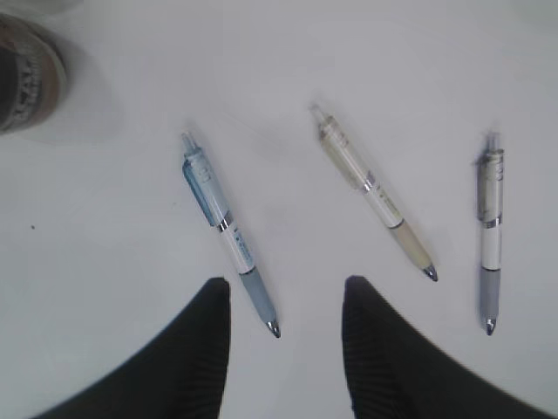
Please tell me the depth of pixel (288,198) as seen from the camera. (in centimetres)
around 27.2 cm
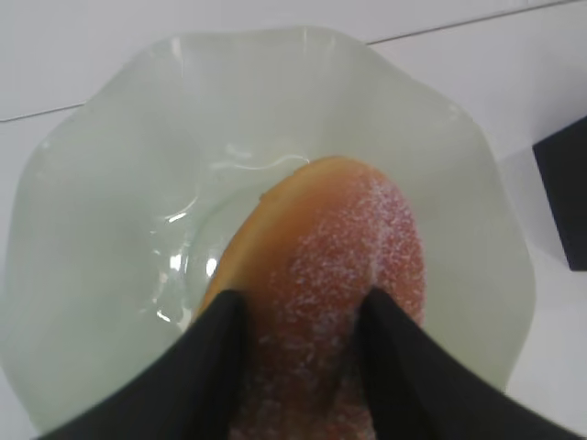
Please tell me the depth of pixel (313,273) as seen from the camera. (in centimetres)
around 10.5 cm
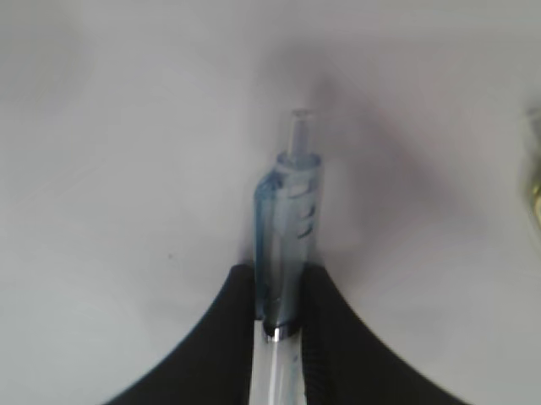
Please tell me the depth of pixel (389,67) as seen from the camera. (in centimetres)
around 9.3 cm
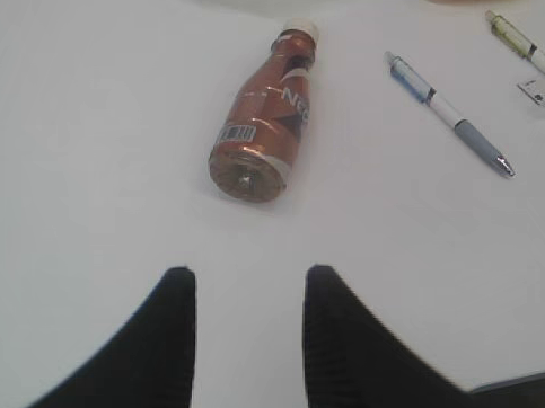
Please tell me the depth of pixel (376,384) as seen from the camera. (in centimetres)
around 7.8 cm
